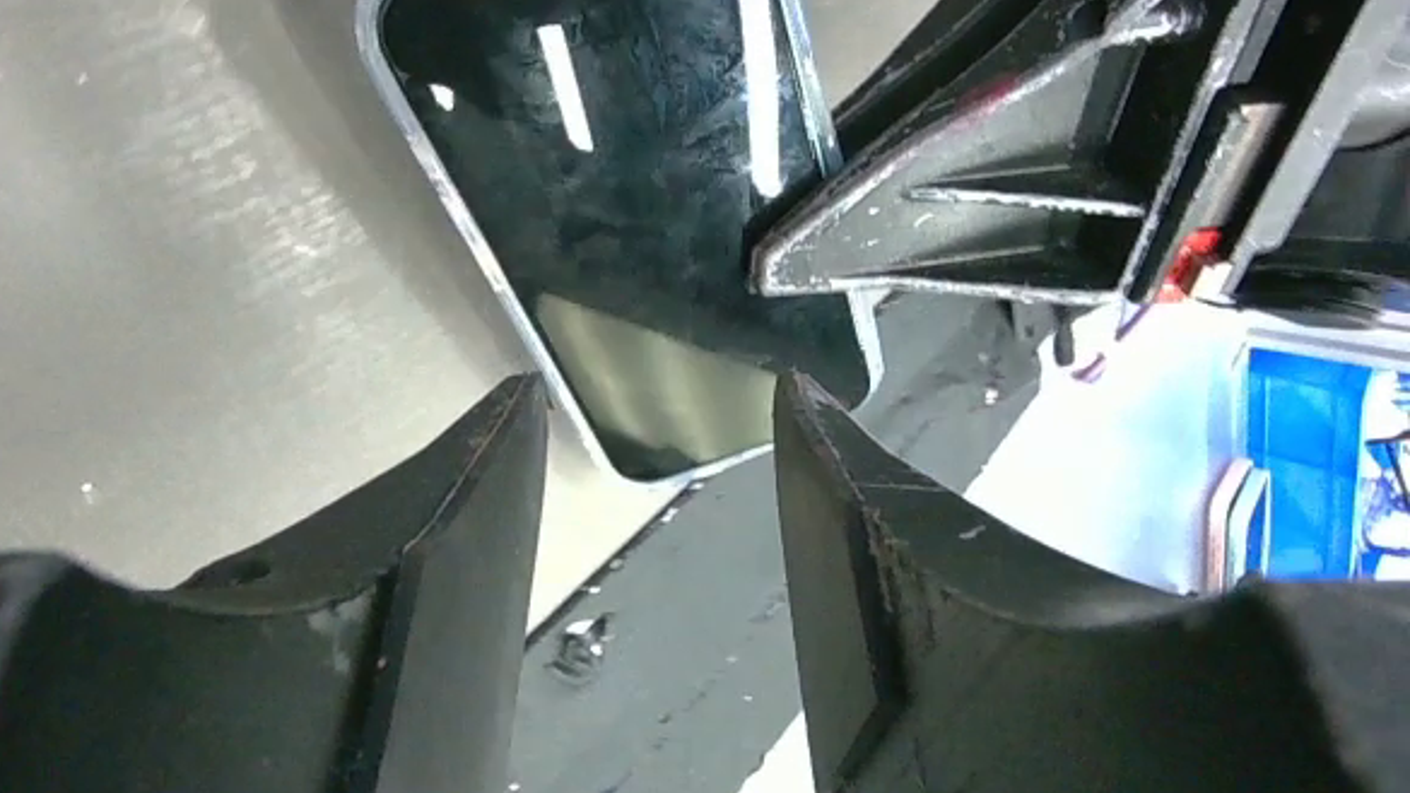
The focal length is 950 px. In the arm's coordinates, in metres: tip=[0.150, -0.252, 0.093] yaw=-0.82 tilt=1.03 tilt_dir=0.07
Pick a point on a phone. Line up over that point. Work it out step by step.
Phone: pixel (586, 51)
Spot straight below the gripper: (393, 329)
Offset right in the picture ≈ 0.010 m
Offset up in the picture ≈ 0.056 m
Picture right, in the arm's axes = (cos(yaw), sin(yaw)) = (cos(-0.82), sin(-0.82)) = (0.682, -0.731)
Picture up, in the arm's axes = (-sin(yaw), cos(yaw)) = (0.731, 0.682)
Move = offset right * picture right + offset up * picture up = 0.010 * (0.682, -0.731) + 0.056 * (0.731, 0.682) = (0.048, 0.031) m
Goal = tip + move = (0.150, -0.252) + (0.048, 0.031) = (0.198, -0.221) m
Length of the move = sqrt(0.048^2 + 0.031^2) = 0.057 m
Lined up before moving (within 0.02 m)? 0.057 >= 0.02, so no
